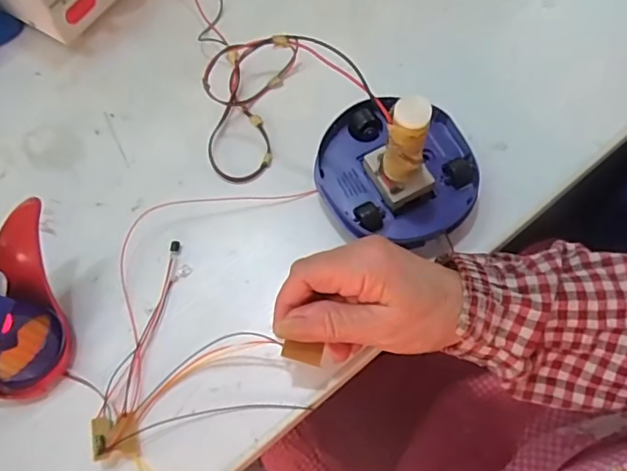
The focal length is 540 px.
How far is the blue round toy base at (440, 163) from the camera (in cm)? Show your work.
Opposite edges: (314, 173), (479, 173)
True size ≈ 11.6 cm
Size in pixels = 479 − 314 = 165 px
Distance from the camera = focal length × true size / size in pixels = 540 × 11.6 / 165 = 38.0 cm
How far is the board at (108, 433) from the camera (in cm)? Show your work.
Opposite edges: (104, 414), (104, 459)
True size ≈ 2.7 cm
Size in pixels = 459 − 414 = 45 px
Distance from the camera = focal length × true size / size in pixels = 540 × 2.7 / 45 = 32.4 cm
